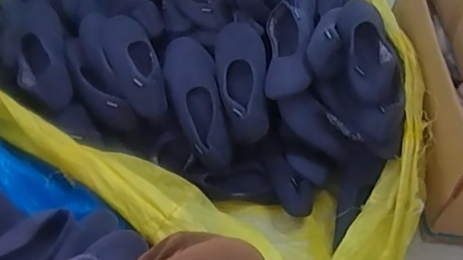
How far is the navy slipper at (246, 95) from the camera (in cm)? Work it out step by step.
Edge pixels: (237, 21), (248, 143)
Actual size across the line of sight ≈ 25.5 cm
Size in pixels = √((248 - 237)² + (143 - 21)²) = 122 px
Focal length ≈ 470 px
Depth = focal length · actual size / size in pixels = 470 · 25.5 / 122 = 98.2 cm
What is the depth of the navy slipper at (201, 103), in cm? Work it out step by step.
Edge pixels: (182, 37), (210, 167)
Actual size across the line of sight ≈ 27.4 cm
Size in pixels = √((210 - 182)² + (167 - 37)²) = 133 px
Depth = focal length · actual size / size in pixels = 470 · 27.4 / 133 = 96.8 cm
